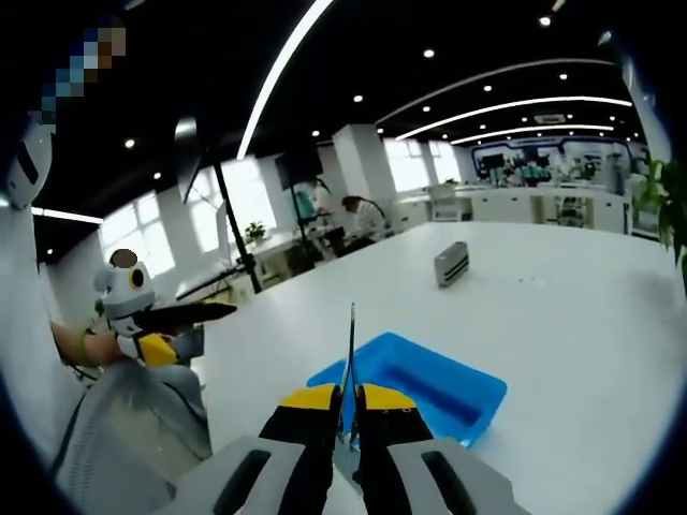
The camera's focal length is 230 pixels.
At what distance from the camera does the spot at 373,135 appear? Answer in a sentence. Measured from the camera, the spot at 373,135 is 3.832 m away.
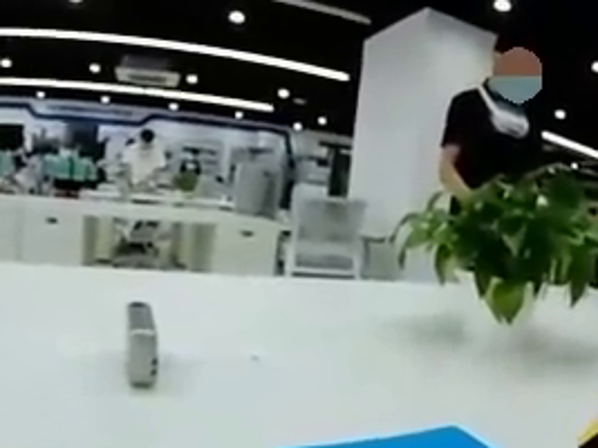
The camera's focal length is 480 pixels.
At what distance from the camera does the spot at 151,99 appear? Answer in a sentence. Measured from the camera, the spot at 151,99 is 5.184 m away.
